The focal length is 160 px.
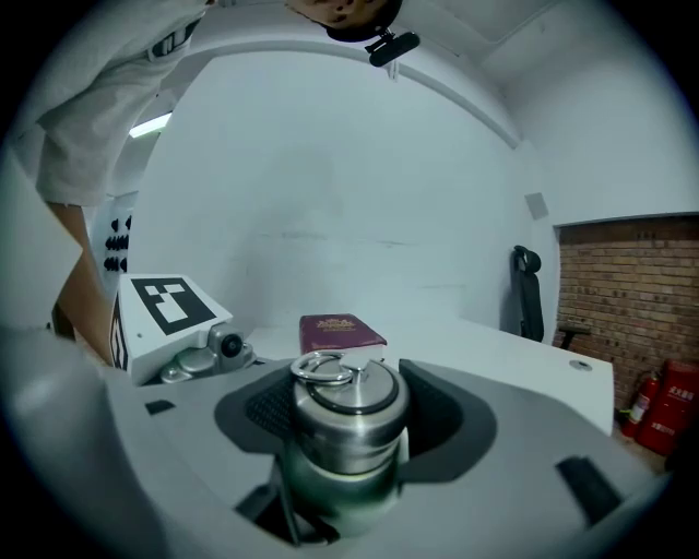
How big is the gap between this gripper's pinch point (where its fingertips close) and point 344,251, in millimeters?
453

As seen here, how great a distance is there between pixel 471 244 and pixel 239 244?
959mm

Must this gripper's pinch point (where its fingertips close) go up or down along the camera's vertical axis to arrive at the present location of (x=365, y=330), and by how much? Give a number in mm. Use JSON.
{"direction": "down", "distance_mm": 68}

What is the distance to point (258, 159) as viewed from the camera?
1.468 ft

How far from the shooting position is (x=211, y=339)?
3.80 inches

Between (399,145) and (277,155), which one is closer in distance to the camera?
(277,155)

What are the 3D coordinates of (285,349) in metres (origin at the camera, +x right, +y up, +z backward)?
(-0.156, -0.165, -0.355)

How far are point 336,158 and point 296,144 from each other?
156mm

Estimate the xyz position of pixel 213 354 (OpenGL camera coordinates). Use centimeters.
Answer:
(-10.1, -5.5, -9.4)

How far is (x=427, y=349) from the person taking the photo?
0.380 meters

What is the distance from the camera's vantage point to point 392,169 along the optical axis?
56.7 centimetres

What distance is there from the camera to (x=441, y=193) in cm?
63.3

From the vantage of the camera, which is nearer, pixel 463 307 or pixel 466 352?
pixel 466 352

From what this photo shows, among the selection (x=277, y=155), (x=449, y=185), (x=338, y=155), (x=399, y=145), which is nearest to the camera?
(x=277, y=155)

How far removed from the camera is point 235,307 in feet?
1.496

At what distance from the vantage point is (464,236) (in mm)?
676

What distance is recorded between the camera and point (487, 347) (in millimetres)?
361

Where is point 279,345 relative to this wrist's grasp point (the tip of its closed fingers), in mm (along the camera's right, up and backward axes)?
(-173, -109, -266)

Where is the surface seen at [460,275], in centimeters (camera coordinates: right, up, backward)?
(49.3, 1.9, -67.4)

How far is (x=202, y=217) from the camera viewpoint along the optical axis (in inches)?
16.31

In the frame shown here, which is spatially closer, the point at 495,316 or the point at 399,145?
the point at 399,145

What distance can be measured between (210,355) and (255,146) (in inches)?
26.55

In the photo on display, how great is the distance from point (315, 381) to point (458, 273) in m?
0.776

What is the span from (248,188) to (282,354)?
51.3 centimetres

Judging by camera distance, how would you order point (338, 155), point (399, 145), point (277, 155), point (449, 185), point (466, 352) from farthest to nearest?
point (449, 185) > point (399, 145) > point (338, 155) > point (277, 155) > point (466, 352)

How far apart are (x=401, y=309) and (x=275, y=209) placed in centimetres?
55.7

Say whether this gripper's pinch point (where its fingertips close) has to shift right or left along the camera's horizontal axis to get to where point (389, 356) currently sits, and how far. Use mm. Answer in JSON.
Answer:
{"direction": "right", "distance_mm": 92}
